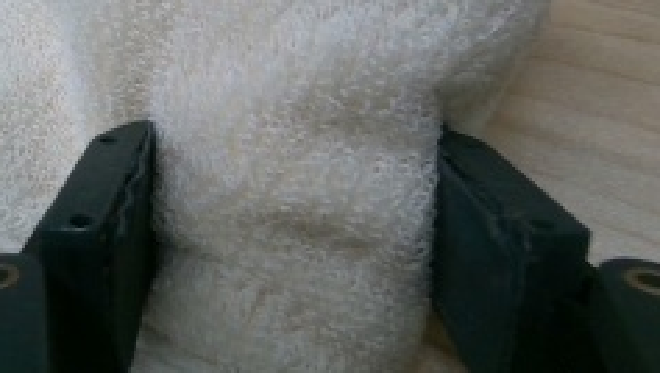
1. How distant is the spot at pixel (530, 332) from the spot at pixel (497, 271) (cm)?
0.8 centimetres
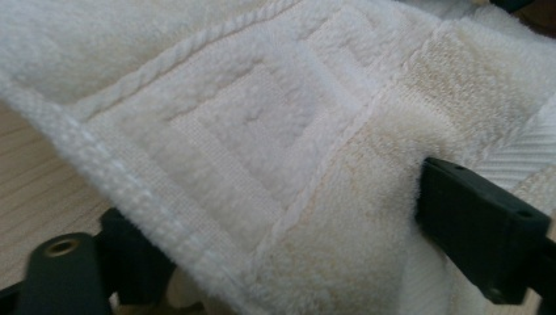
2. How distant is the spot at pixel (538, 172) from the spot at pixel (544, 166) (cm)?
0.4 centimetres
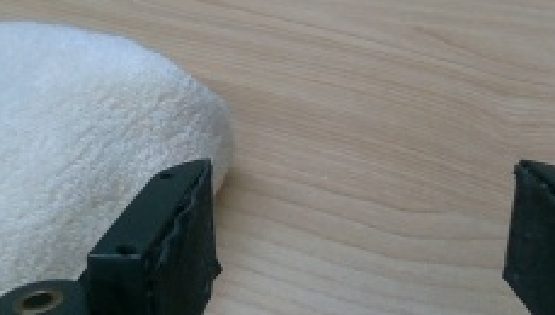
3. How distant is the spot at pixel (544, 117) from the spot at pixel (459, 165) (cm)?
4.1 centimetres
